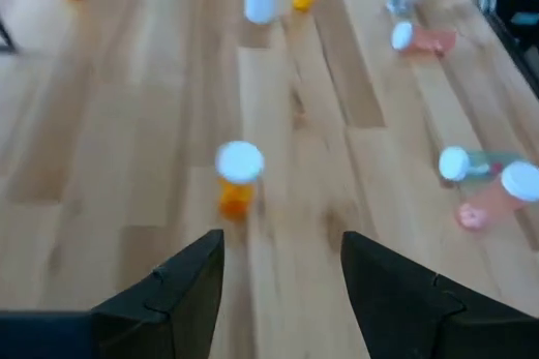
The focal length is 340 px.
Question: Is the pink bottle near <519, 186> positioned to the left or right of the gripper in this frame? Reply in plain English.
Answer: Easy: right.

Question: If the end effector should aim straight at the white bottle near <260, 19>, what in-plane move is needed? Reply in plain English.
Answer: 0.010 m to the left and 0.104 m up, then it's aligned.

Question: What's the forward offset of the pink bottle near <519, 186> from the fingertips along the tool axis? Reply in plain English.
Answer: It's 0.105 m.

Question: How far ahead of the fingertips, along the gripper's axis, is the white bottle near <260, 19>? Reply in plain English.
Answer: Around 0.297 m to go.

